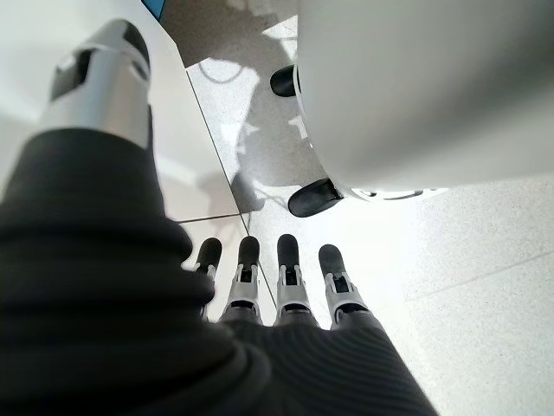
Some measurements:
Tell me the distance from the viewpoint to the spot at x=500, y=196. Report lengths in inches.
It's 21.8 inches away.
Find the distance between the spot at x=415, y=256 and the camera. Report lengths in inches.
The depth is 22.0 inches.
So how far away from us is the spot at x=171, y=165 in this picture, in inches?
Depth: 14.6 inches.
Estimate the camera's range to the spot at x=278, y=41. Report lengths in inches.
Roughly 25.4 inches from the viewpoint.
